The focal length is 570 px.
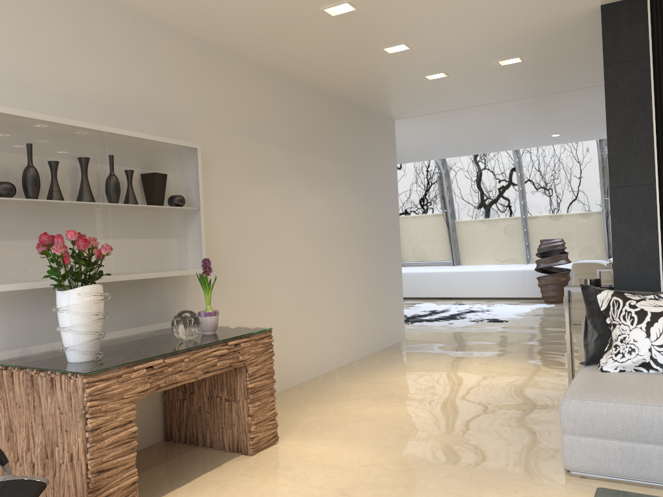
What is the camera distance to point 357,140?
6.60 metres

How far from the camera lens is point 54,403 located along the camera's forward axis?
265 centimetres

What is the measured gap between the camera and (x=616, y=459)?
9.40ft

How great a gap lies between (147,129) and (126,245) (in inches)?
34.8

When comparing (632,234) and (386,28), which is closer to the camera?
(632,234)

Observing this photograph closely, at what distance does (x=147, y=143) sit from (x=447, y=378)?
10.9 ft

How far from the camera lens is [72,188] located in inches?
126

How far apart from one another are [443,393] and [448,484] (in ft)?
6.04

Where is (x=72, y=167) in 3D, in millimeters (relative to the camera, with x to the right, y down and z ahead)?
(-1440, -452, 3197)

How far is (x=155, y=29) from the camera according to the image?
157 inches

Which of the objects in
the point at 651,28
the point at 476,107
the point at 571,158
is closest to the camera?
the point at 651,28

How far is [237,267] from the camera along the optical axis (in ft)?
15.3

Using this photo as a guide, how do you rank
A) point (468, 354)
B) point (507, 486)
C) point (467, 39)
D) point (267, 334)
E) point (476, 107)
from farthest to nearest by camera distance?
point (476, 107) → point (468, 354) → point (467, 39) → point (267, 334) → point (507, 486)

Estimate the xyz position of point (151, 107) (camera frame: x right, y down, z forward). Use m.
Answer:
(-1.23, -0.96, 3.93)

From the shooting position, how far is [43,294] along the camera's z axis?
10.5ft

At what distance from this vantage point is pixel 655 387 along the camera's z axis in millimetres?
2969

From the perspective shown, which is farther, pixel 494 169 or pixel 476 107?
pixel 494 169

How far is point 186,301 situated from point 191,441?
968 millimetres

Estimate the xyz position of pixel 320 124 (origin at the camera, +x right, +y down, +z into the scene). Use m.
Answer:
(-0.12, -1.27, 5.89)

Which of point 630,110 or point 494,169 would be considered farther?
point 494,169

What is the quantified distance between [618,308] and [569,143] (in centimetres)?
843

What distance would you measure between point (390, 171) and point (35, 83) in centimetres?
483

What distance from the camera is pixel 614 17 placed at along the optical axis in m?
4.07
